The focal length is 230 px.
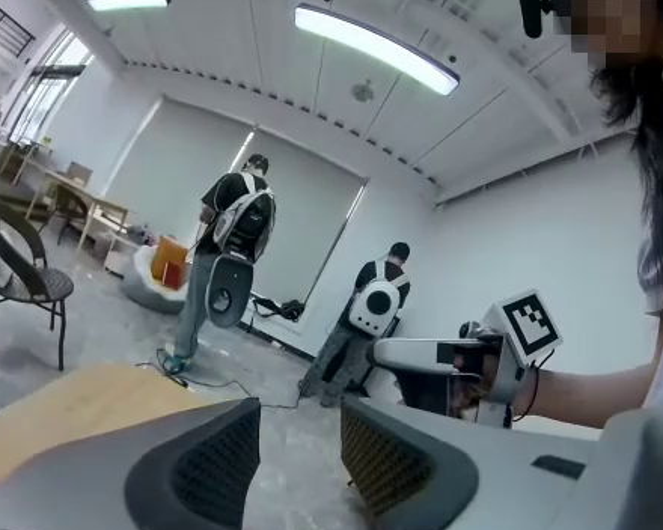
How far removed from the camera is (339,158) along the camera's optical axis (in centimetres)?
286.2

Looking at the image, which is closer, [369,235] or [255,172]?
[255,172]

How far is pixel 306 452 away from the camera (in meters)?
1.106

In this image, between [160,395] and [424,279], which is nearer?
[160,395]

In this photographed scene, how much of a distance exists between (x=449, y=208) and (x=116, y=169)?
178.79 inches

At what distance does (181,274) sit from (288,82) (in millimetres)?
2535

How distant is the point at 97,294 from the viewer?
1328mm

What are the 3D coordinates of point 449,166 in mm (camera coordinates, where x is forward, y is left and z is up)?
(2511, -1401, 1167)

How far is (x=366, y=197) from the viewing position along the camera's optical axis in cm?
291.7

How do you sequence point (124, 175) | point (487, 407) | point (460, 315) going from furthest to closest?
point (124, 175) → point (460, 315) → point (487, 407)

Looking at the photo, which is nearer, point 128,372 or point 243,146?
point 128,372

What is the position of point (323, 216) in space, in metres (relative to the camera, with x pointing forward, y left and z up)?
(2.950, 0.101, 0.639)

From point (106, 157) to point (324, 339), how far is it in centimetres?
410.4

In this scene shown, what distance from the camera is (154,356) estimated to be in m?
1.168

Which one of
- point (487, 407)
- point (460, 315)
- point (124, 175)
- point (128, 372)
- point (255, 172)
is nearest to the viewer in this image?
point (487, 407)

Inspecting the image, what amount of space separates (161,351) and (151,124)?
3403 millimetres

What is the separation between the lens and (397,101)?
6.596ft

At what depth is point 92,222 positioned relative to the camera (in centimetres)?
210.9

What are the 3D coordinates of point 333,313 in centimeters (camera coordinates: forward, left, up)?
(279.0, -3.4, -60.9)

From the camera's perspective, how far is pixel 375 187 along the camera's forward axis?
115.53 inches

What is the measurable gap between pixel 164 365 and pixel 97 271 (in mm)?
1563

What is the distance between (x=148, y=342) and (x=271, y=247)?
182.5cm

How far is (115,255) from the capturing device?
1867mm
